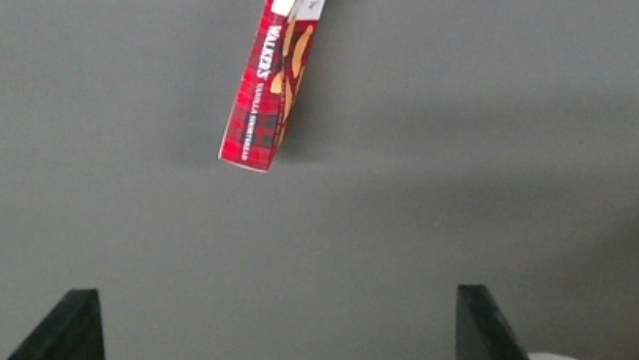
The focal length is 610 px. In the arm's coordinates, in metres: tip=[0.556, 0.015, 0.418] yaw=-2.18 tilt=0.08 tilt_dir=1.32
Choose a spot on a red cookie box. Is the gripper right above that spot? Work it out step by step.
Red cookie box: at (286, 41)
Going straight down, the gripper lands at: (338, 65)
Error right in the picture ~ -0.036 m
Error up in the picture ~ 0.033 m
Picture right, in the arm's axes = (cos(yaw), sin(yaw)) = (cos(-2.18), sin(-2.18)) = (-0.572, -0.820)
Picture up, in the arm's axes = (-sin(yaw), cos(yaw)) = (0.820, -0.572)
Move = error right * picture right + error up * picture up = -0.036 * (-0.572, -0.820) + 0.033 * (0.820, -0.572) = (0.048, 0.011) m
Goal = tip + move = (0.556, 0.015) + (0.048, 0.011) = (0.604, 0.026) m
Distance to move = sqrt(0.048**2 + 0.011**2) = 0.049 m
Lined up (within 0.02 m)? 0.049 >= 0.02, so no
